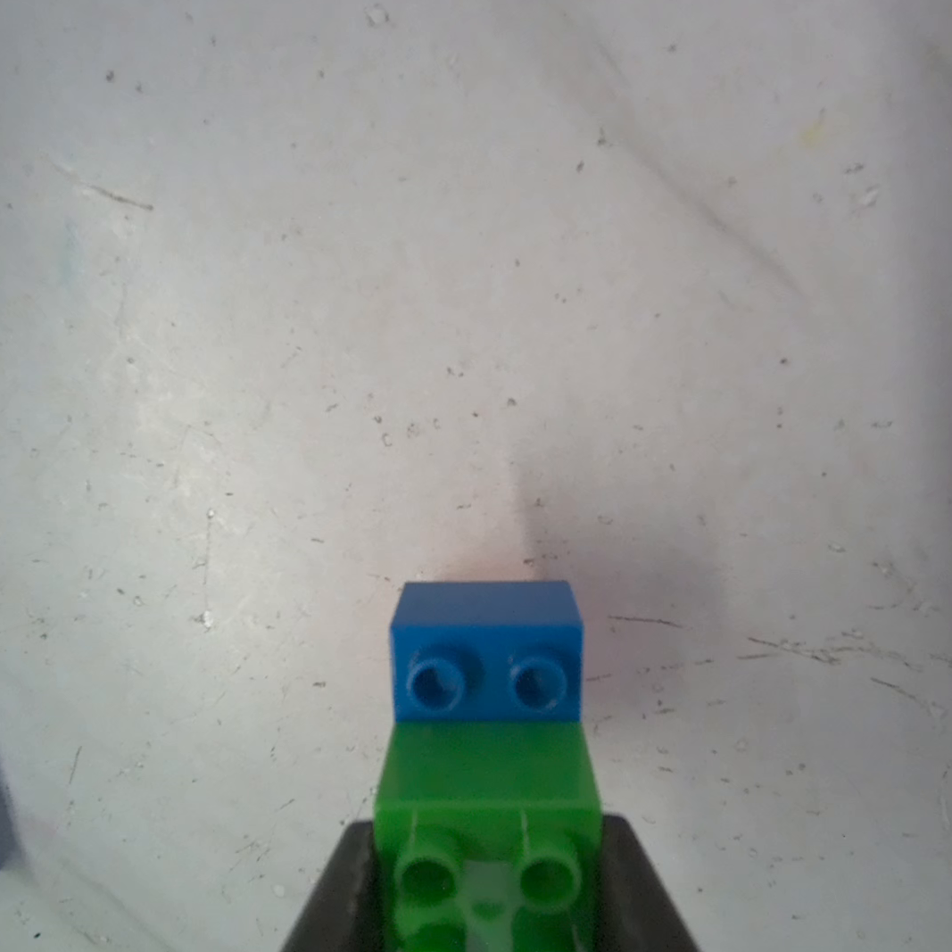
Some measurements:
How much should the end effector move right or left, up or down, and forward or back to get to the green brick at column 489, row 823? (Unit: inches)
0.0 inches to the right / 0.6 inches up / 0.3 inches back
